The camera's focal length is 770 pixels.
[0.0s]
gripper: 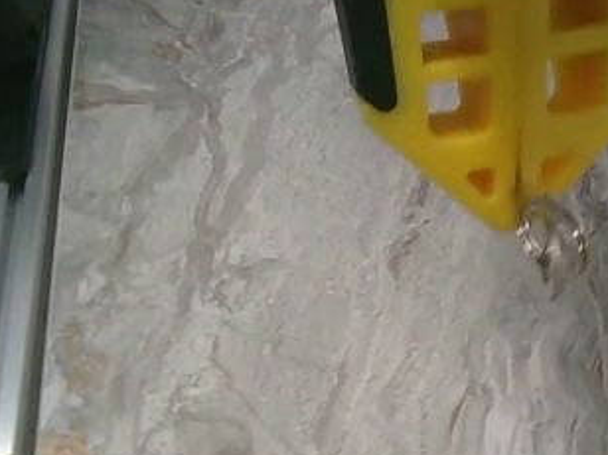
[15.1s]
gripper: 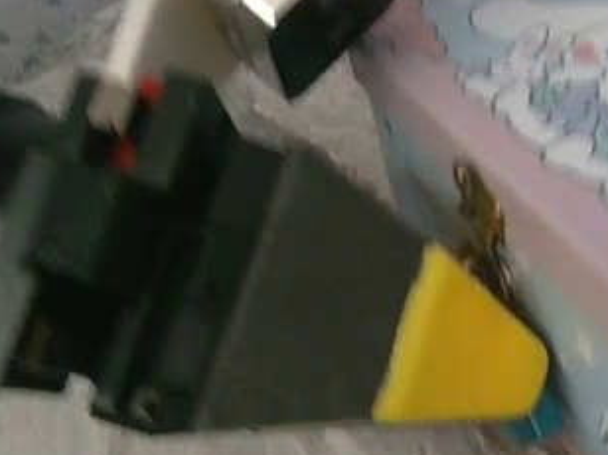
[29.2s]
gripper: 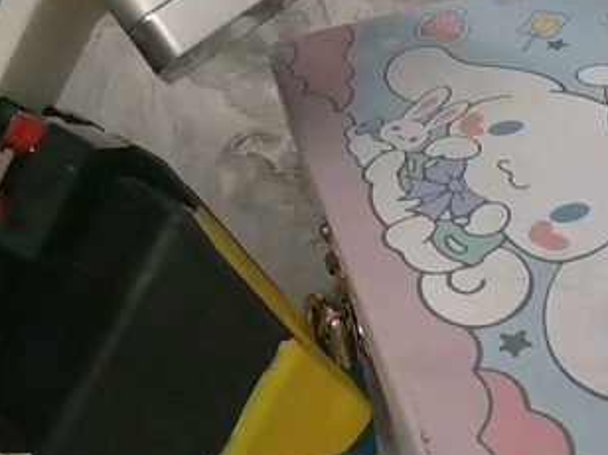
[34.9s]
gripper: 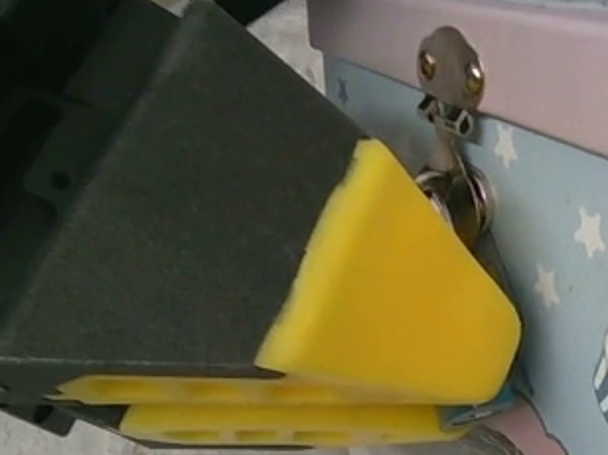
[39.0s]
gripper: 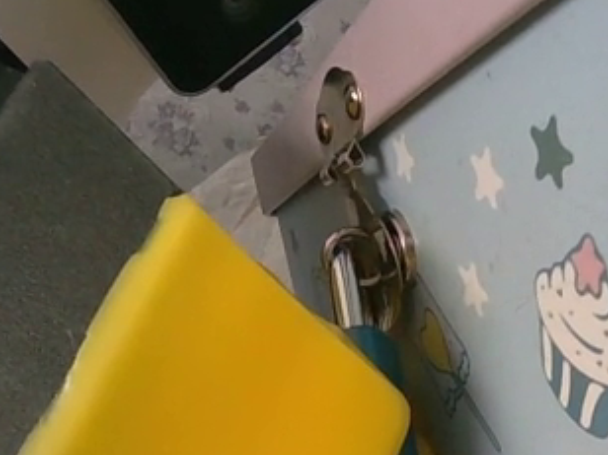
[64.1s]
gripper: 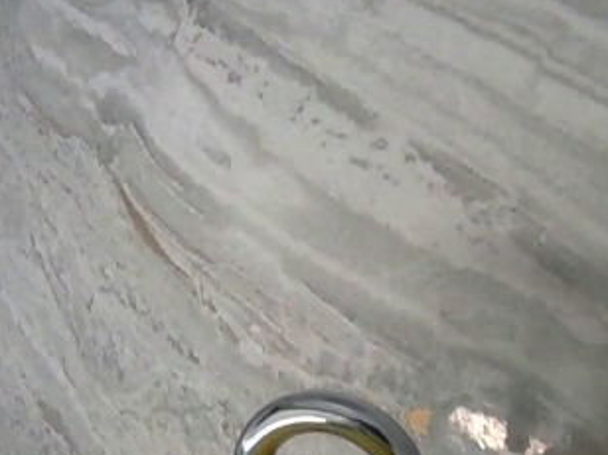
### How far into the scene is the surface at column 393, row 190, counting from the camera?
about 0.100 meters

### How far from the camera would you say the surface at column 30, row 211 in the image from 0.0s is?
about 0.414 meters

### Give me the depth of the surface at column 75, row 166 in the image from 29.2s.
about 0.146 meters

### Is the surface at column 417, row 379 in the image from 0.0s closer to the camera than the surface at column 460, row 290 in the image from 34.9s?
no

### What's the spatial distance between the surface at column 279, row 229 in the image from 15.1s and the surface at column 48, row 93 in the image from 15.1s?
about 0.482 meters

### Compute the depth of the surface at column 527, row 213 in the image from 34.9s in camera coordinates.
about 0.118 meters

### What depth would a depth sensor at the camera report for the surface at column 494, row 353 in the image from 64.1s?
about 0.090 meters

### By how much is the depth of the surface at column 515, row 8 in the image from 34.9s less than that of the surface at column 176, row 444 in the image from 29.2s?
0.052 meters

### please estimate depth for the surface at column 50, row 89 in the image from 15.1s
about 0.594 meters

